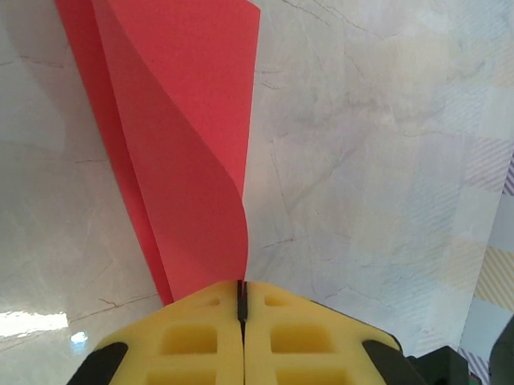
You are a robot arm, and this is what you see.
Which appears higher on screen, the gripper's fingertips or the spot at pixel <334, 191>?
the spot at pixel <334, 191>
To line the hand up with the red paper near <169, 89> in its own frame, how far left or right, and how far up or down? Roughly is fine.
left by 24 millimetres; up by 41 millimetres
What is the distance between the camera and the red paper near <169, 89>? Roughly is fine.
122 millimetres
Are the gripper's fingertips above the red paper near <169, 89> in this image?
no
